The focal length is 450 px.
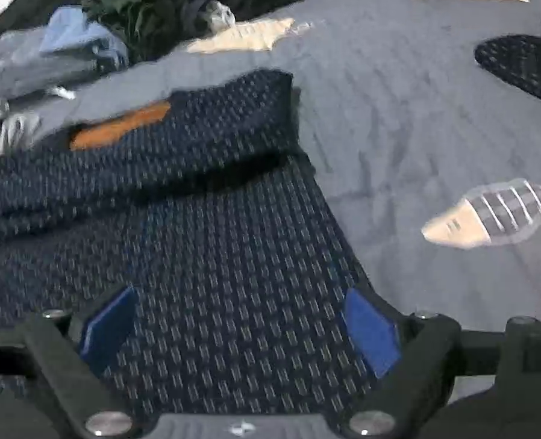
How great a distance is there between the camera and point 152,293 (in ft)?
1.024

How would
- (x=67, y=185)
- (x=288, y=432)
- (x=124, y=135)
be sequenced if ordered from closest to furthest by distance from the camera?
(x=288, y=432)
(x=67, y=185)
(x=124, y=135)

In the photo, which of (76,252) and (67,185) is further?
(67,185)

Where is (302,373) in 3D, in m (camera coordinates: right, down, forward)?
(0.019, 0.086, 0.240)

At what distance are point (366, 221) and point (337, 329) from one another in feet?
0.363

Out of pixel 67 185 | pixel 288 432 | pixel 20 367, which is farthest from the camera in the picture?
pixel 67 185

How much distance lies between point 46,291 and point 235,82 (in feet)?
1.024

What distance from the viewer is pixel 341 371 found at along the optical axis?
0.235 meters

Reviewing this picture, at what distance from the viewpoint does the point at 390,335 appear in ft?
0.327

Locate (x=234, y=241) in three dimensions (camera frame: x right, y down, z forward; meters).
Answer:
(-0.027, 0.017, 0.338)

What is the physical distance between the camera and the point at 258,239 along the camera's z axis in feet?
1.099

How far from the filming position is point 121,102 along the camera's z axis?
0.662 metres

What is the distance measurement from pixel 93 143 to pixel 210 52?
0.320 m

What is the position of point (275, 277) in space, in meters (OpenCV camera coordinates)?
(0.003, 0.039, 0.299)

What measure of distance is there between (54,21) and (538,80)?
882 mm

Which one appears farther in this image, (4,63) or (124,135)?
(4,63)

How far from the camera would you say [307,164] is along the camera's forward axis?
0.398 meters

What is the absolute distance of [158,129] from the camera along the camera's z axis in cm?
47.9

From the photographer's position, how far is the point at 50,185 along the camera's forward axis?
0.434m

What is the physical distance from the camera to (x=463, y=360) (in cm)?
8.7

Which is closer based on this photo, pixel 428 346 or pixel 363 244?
pixel 428 346

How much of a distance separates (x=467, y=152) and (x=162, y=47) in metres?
0.655

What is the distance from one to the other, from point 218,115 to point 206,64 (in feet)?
0.986
